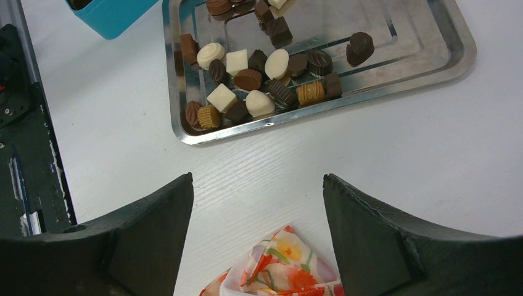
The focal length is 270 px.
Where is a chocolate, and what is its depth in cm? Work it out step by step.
Position in the image: (318, 58)
Edges: (316, 49), (323, 75)
Apparent size = sqrt((323 - 316)**2 + (75 - 49)**2) = 27 px
True size ~ 3.1 cm
Distance from the camera = focal length * true size / apparent size = 270 * 3.1 / 27 = 31.0 cm
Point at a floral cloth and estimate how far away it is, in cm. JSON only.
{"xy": [282, 269], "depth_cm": 26.1}
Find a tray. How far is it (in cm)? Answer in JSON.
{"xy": [424, 55], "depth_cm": 29.2}
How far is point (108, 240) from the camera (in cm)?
6.7
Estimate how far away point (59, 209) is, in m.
0.359
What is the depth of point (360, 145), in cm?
28.5
